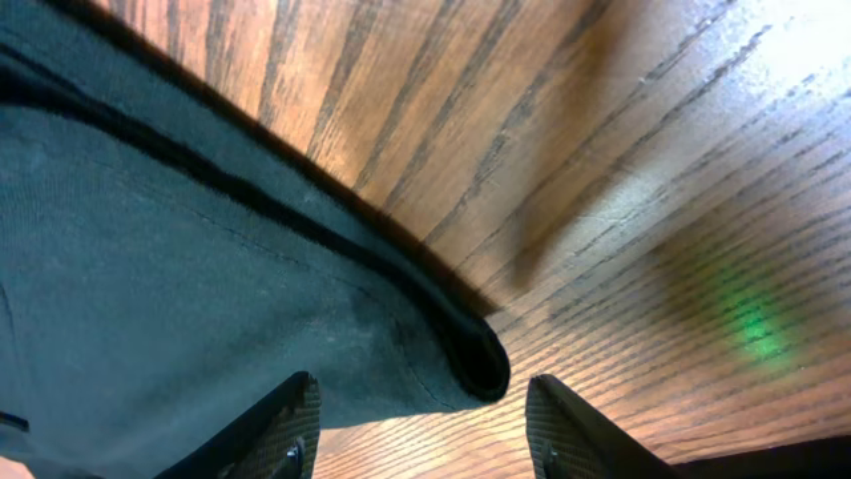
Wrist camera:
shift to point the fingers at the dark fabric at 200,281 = 67 millimeters left, 5 millimeters up
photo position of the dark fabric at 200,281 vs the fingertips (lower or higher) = higher
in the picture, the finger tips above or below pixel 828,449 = above
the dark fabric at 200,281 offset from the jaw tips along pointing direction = 40 millimeters
